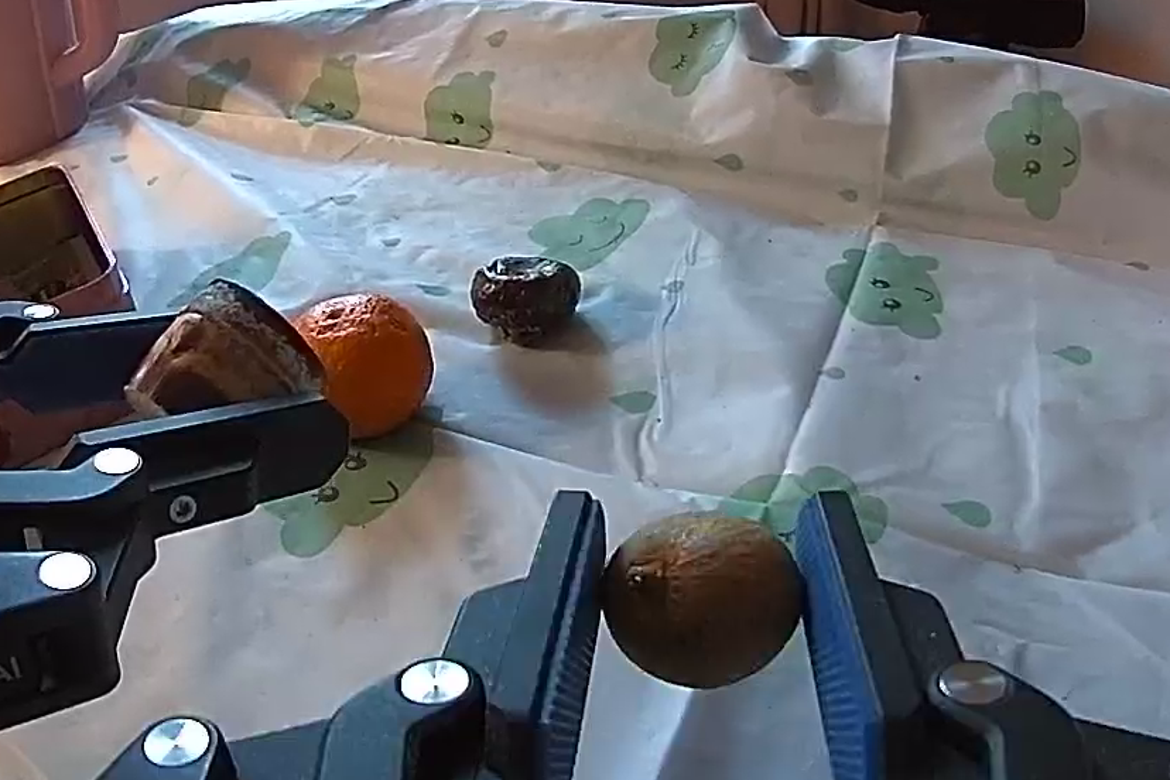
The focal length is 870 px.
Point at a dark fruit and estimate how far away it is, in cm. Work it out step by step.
Location: (522, 296)
Endpoints: (471, 288), (574, 309)
Apparent span = sqrt((574 - 471)^2 + (309 - 288)^2) = 105 px
Actual span ≈ 3.6 cm
Depth = focal length * actual span / apparent span = 870 * 3.6 / 105 = 29.8 cm
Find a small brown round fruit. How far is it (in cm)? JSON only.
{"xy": [701, 597], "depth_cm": 10.7}
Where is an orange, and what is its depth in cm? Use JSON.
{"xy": [372, 346], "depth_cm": 23.3}
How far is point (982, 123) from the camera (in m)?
0.374
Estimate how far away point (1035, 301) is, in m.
0.319
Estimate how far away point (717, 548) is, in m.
0.110
